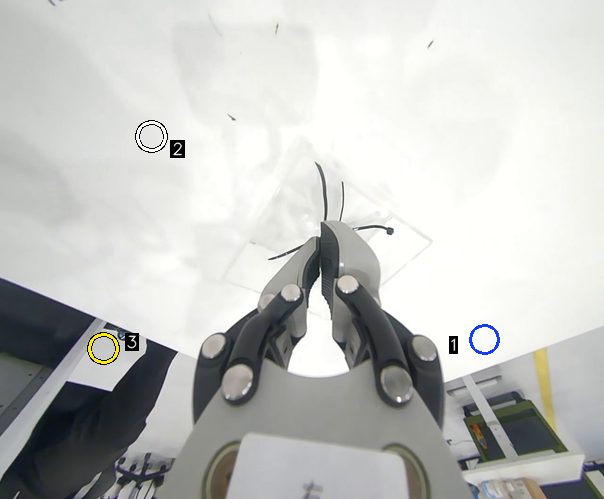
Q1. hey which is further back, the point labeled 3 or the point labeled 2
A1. point labeled 3

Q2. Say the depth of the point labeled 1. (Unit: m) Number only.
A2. 0.273

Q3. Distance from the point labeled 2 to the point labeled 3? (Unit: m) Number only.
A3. 1.946

